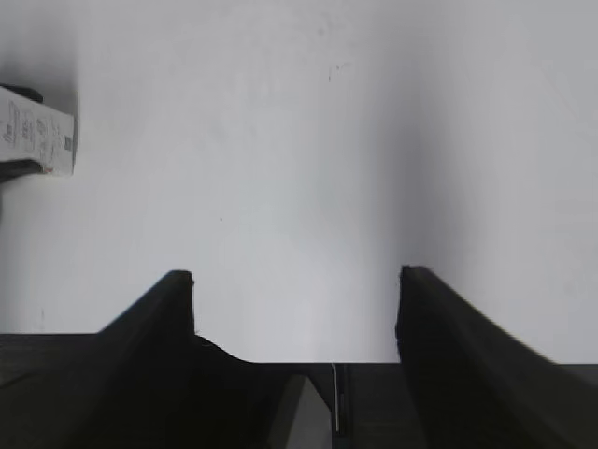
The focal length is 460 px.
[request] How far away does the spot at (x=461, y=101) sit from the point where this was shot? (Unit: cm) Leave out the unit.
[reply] 36
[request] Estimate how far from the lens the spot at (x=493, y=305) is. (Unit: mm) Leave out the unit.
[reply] 349
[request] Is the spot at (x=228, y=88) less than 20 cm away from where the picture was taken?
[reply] Nope
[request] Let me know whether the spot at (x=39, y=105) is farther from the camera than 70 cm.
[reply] Nope
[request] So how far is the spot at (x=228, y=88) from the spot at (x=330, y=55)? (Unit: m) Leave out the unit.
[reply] 0.09
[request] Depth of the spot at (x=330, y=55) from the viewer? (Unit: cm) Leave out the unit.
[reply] 37
